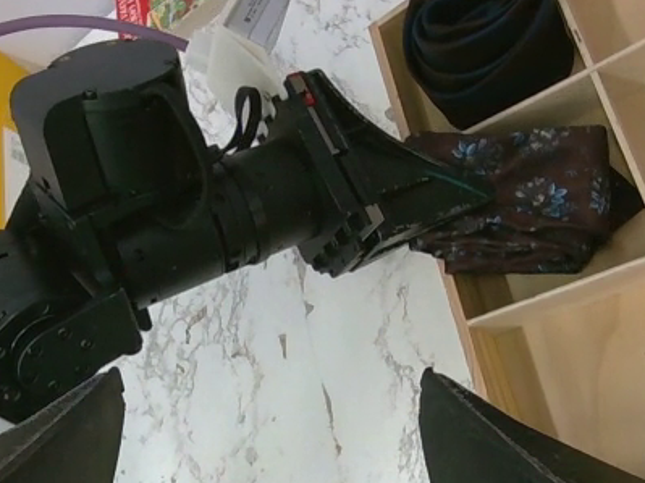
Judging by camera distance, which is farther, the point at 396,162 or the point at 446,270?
the point at 446,270

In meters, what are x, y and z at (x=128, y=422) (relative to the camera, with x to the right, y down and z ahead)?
(-0.187, 0.174, 0.584)

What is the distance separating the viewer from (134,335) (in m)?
0.28

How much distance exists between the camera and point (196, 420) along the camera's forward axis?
534 millimetres

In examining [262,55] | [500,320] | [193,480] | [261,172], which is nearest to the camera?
[261,172]

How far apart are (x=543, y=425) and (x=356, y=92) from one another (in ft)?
0.93

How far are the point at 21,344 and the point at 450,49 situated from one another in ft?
0.92

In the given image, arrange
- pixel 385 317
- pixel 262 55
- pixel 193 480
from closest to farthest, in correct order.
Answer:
pixel 262 55
pixel 385 317
pixel 193 480

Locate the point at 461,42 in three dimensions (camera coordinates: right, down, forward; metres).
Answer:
(0.078, -0.111, 0.373)

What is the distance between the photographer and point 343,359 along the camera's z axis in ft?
1.52

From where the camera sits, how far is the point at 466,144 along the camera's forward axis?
1.183ft

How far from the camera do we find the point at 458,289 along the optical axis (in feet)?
1.23

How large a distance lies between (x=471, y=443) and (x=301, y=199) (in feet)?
0.72

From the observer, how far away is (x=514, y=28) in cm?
36.9

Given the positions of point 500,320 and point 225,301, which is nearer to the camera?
point 500,320

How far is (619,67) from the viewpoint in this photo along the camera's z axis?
1.183 feet

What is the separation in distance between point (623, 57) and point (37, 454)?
354 mm

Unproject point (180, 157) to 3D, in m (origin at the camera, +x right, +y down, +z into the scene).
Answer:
(-0.061, -0.036, 0.270)

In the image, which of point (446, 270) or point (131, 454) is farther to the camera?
point (131, 454)

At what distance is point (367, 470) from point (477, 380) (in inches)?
4.97

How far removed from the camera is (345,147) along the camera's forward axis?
1.068ft

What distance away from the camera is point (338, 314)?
47.5cm

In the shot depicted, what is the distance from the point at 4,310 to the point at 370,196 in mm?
176
